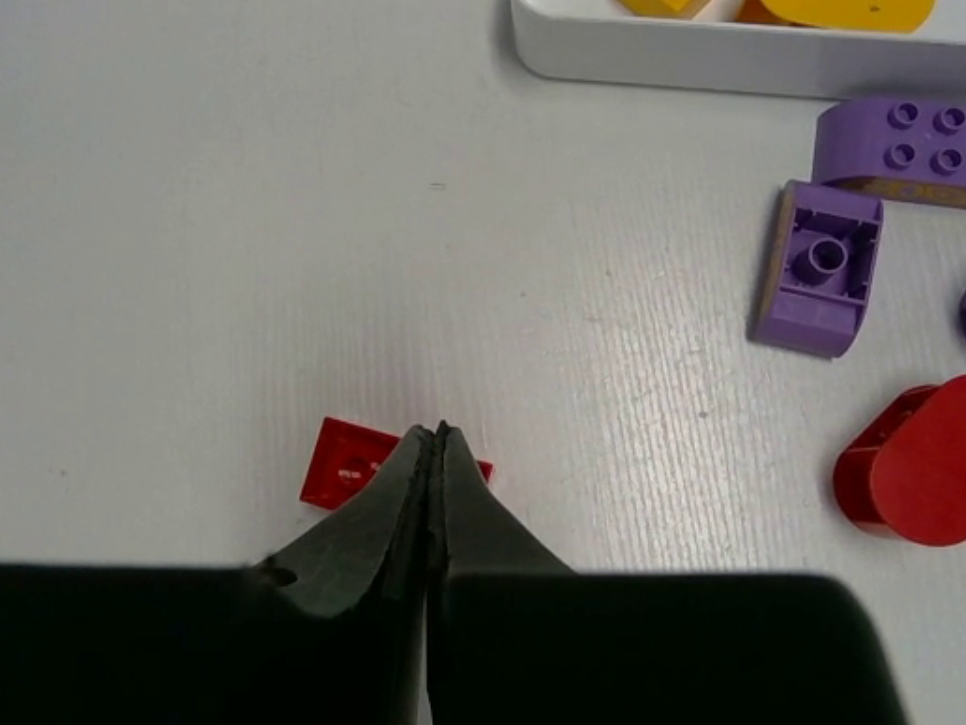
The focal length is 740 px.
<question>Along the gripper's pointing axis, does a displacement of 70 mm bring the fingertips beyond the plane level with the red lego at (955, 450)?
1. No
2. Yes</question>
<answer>2</answer>
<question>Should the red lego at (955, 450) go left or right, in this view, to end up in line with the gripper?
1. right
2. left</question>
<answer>2</answer>
